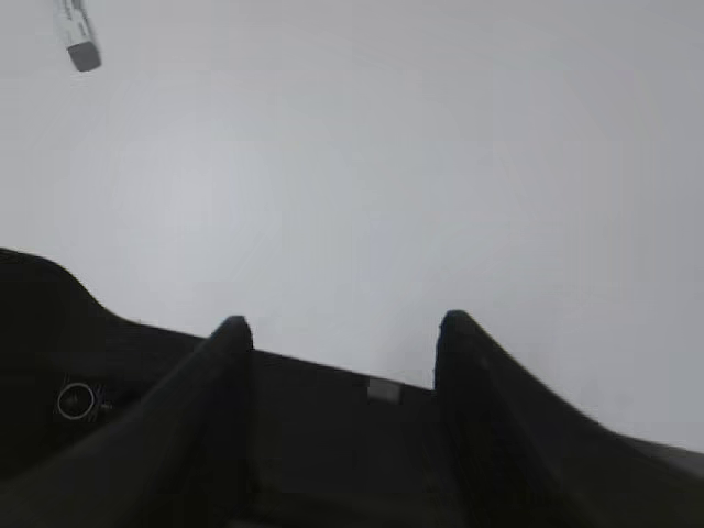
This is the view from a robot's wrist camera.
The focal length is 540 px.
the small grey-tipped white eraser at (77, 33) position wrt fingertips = 15.7 centimeters to the left, 5.3 centimeters up, 25.2 centimeters forward
